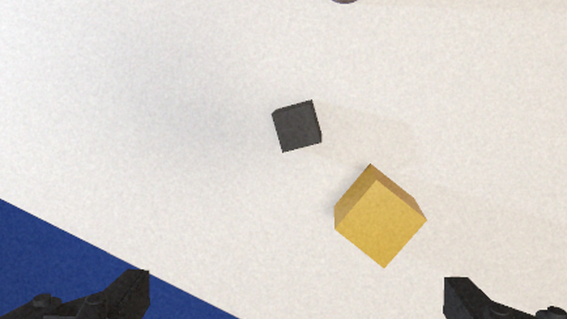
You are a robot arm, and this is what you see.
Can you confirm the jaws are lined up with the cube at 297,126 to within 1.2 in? yes
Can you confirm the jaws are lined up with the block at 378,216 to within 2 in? no
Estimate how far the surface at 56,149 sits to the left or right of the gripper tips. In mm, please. 259 mm left
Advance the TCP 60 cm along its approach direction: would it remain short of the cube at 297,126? no
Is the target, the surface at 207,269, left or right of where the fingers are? left
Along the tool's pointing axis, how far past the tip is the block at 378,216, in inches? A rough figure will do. 10 in
